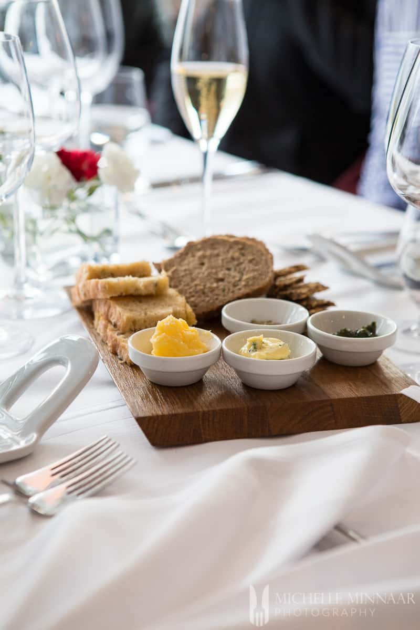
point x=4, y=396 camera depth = 82.8 centimetres
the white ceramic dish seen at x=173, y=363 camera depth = 83.0 centimetres
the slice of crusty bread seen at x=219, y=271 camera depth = 104.2 centimetres
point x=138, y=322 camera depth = 92.6 centimetres
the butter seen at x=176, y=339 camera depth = 84.4 centimetres
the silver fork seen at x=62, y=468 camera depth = 74.8 centimetres
